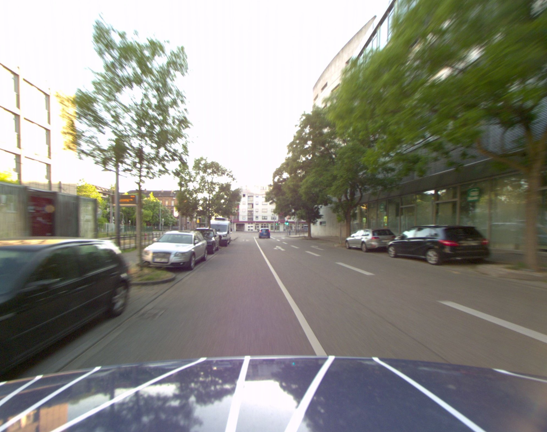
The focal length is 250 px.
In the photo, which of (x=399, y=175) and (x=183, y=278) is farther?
(x=399, y=175)

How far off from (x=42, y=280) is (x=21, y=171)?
115 feet

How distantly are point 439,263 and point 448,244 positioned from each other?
757mm

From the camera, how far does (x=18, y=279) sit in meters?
2.36

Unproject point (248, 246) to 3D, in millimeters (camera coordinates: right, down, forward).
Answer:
(-2400, 2860, 22607)

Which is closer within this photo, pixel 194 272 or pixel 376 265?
pixel 194 272

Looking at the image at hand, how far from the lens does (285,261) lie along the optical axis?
12.5 meters

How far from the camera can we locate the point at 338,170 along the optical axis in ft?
54.1

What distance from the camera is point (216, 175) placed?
18513mm

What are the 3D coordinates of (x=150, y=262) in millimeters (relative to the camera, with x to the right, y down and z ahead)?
(-4252, 1596, 8016)

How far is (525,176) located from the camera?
312 inches

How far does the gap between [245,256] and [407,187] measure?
11803 mm

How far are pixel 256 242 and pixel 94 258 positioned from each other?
25.4 m

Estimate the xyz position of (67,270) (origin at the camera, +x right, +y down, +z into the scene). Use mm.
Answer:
(-2834, 739, 3091)

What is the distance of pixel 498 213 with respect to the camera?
13.5 m

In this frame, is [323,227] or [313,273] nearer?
[313,273]

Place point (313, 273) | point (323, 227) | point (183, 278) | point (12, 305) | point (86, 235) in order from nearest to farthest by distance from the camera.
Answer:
1. point (12, 305)
2. point (183, 278)
3. point (313, 273)
4. point (86, 235)
5. point (323, 227)

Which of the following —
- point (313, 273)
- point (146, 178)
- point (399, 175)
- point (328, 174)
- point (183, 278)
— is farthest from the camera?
point (328, 174)

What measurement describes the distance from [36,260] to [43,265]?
0.39 feet

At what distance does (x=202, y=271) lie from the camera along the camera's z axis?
9.85m

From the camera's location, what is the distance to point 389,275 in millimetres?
8821

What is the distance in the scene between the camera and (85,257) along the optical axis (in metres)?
3.53

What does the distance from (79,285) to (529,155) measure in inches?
443
